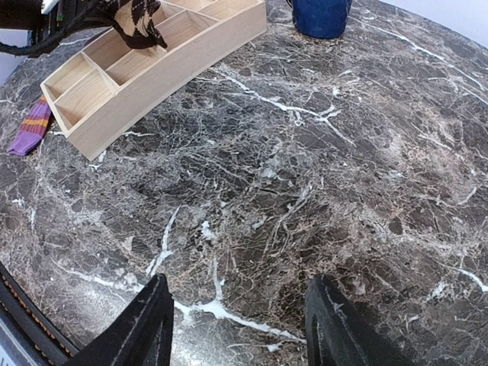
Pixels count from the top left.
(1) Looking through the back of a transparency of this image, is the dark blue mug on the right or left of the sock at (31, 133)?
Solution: left
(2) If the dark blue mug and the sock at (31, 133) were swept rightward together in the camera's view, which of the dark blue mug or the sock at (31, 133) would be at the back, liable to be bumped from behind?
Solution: the sock
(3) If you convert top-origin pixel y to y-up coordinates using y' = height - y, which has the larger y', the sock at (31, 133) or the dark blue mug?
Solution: the dark blue mug
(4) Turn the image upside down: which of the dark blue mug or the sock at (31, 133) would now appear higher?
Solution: the sock
